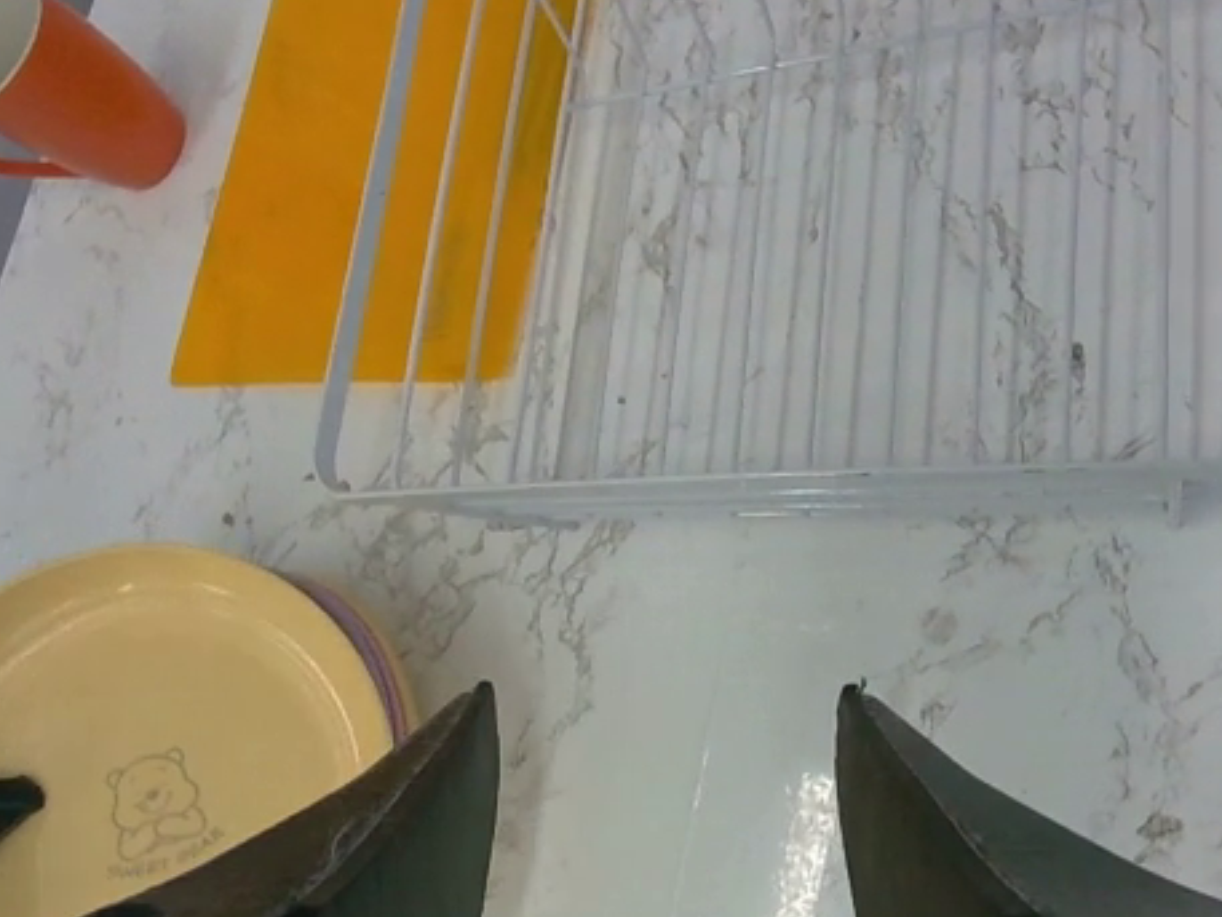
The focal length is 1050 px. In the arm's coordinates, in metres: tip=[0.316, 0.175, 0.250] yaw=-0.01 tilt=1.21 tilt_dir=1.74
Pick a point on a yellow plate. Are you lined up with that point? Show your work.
Yellow plate: at (183, 701)
Where the gripper would land, going straight down: (981, 818)
Offset right in the image ≈ -0.282 m
Offset up in the image ≈ 0.050 m
Image right, in the arm's axes = (cos(yaw), sin(yaw)) = (cos(-0.01), sin(-0.01)) = (1.000, -0.010)
Image up, in the arm's axes = (-sin(yaw), cos(yaw)) = (0.010, 1.000)
Move = offset right × image right + offset up × image up = -0.282 × (1.000, -0.010) + 0.050 × (0.010, 1.000) = (-0.281, 0.053) m
Goal = tip + move = (0.316, 0.175) + (-0.281, 0.053) = (0.035, 0.228) m
Distance to move = √((-0.281)² + 0.053²) = 0.286 m
Lined up (within 0.02 m)? 0.286 ≥ 0.02, so no
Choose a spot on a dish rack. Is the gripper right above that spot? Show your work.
Dish rack: at (937, 220)
Where the gripper would land, going straight down: (981, 818)
Offset right in the image ≈ 0.007 m (measured in the arm's xy plane; from this camera angle, the point appears left of the landing spot)
Offset up in the image ≈ 0.227 m
Image right, in the arm's axes = (cos(yaw), sin(yaw)) = (cos(-0.01), sin(-0.01)) = (1.000, -0.010)
Image up, in the arm's axes = (-sin(yaw), cos(yaw)) = (0.010, 1.000)
Move = offset right × image right + offset up × image up = 0.007 × (1.000, -0.010) + 0.227 × (0.010, 1.000) = (0.009, 0.227) m
Goal = tip + move = (0.316, 0.175) + (0.009, 0.227) = (0.325, 0.402) m
Distance to move = √(0.009² + 0.227²) = 0.227 m
Lined up (within 0.02 m)? 0.227 ≥ 0.02, so no
